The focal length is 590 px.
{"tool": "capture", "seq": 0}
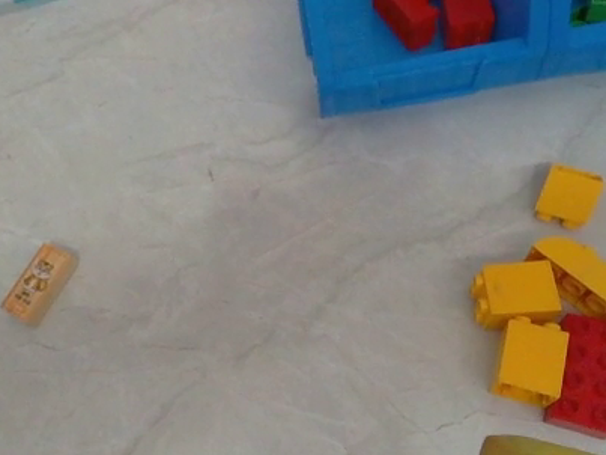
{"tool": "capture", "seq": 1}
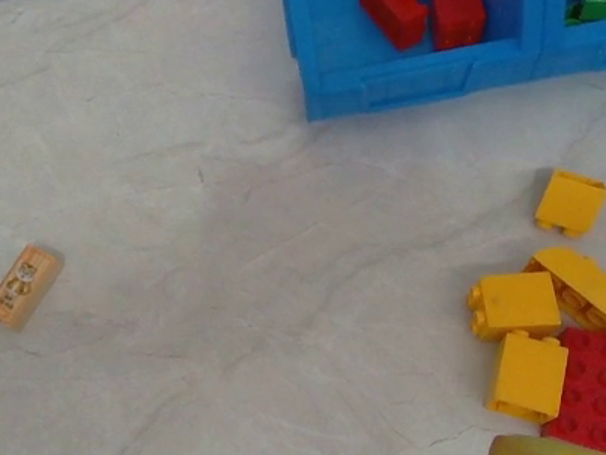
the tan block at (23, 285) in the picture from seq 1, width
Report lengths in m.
~0.032 m
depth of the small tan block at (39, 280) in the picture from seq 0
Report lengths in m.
~0.447 m
